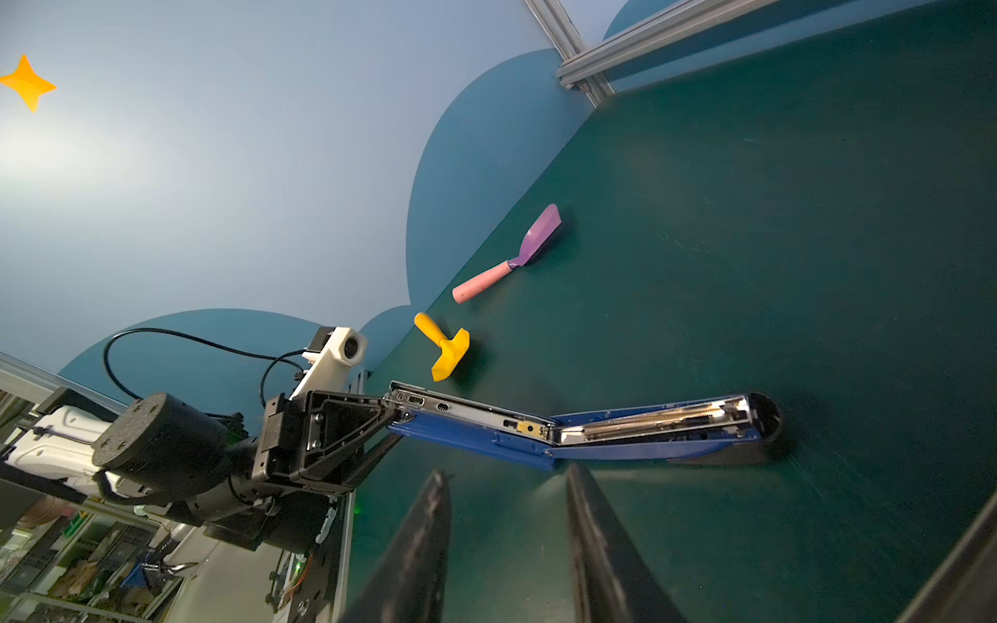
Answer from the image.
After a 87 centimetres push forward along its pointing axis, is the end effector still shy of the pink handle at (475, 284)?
No.
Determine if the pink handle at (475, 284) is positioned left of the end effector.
Yes.
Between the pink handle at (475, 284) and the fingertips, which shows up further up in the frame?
The pink handle at (475, 284).
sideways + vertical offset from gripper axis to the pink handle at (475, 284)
Left: 3.4 centimetres and down: 14.7 centimetres.
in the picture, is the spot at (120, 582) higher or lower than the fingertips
Lower.
